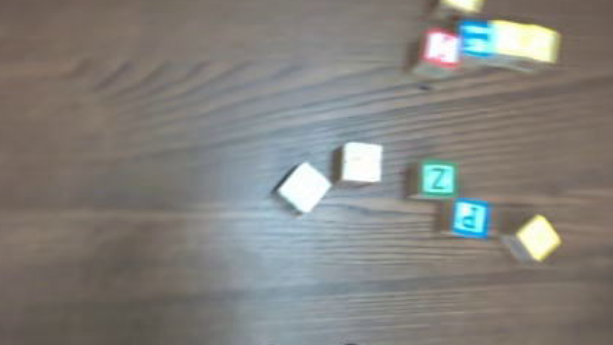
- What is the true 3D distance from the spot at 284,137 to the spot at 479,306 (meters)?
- ~0.233 meters
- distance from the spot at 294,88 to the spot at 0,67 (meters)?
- ~0.233 meters
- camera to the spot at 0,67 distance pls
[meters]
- ~0.370 meters
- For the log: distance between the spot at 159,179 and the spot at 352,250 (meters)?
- ~0.172 meters
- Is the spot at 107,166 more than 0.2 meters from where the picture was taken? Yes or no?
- yes
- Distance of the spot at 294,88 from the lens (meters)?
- ~0.413 meters
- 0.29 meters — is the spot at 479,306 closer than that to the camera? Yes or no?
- no
